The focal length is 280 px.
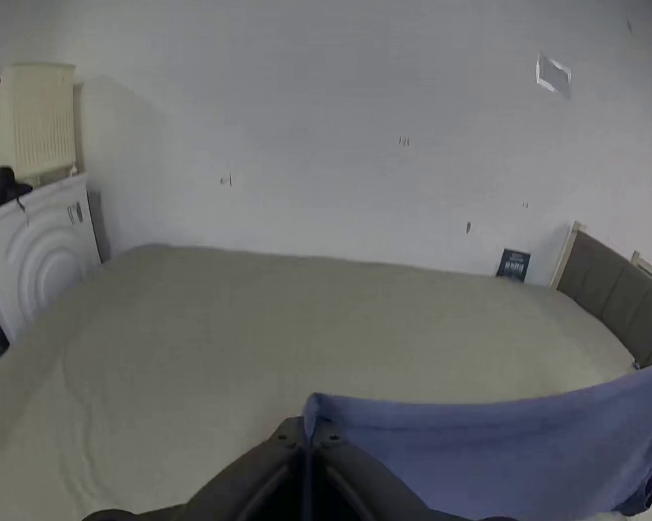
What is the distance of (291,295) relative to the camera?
2.563ft

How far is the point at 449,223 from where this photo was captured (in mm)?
1081

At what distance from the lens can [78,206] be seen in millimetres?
806

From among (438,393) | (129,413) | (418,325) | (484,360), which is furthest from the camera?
(418,325)

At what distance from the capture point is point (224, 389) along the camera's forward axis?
0.445 m

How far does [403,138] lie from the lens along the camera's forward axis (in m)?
0.955

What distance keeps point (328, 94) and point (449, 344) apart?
0.879 metres

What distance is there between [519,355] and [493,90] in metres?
0.962

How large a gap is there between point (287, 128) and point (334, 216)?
1.224 ft

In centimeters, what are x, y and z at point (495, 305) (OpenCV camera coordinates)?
(59.4, 13.5, 86.2)

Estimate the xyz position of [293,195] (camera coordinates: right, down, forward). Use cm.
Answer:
(-12.0, -24.4, 103.3)

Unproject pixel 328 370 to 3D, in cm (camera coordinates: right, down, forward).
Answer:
(0.7, 21.5, 52.2)

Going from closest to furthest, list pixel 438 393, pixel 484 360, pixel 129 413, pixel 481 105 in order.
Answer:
pixel 129 413, pixel 438 393, pixel 484 360, pixel 481 105

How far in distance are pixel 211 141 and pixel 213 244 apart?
416 mm

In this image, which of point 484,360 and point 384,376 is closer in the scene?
point 384,376

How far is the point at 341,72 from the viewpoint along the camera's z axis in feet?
2.829

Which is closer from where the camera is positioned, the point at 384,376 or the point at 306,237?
the point at 384,376

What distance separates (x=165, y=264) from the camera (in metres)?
0.888

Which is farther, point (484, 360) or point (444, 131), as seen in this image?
point (444, 131)

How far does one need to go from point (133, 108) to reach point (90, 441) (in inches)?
45.23

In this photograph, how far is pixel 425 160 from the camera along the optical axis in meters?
0.987

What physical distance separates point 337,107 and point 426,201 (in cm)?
47.9

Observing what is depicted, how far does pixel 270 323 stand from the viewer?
0.645 m
